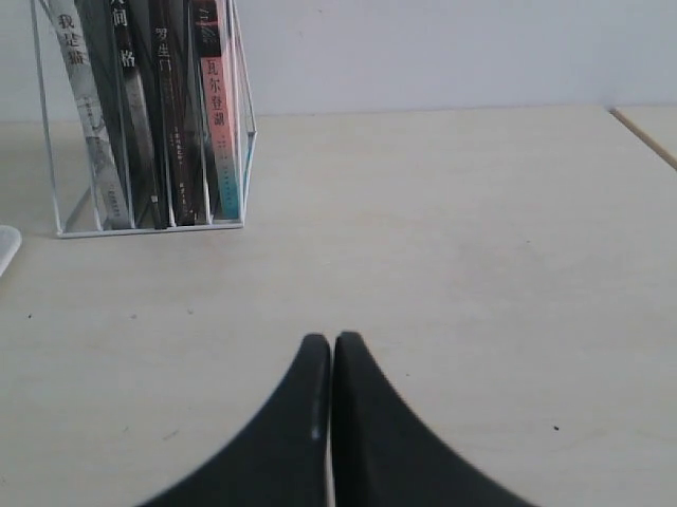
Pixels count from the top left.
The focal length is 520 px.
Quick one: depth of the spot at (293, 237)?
It's roughly 44.9cm from the lens.
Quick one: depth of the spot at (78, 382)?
It's roughly 32.6cm from the lens.
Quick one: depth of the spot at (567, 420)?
It's roughly 29.8cm from the lens.
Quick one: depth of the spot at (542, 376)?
It's roughly 32.3cm from the lens.
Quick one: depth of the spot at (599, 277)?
It's roughly 39.8cm from the lens.
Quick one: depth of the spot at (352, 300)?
It's roughly 38.1cm from the lens.
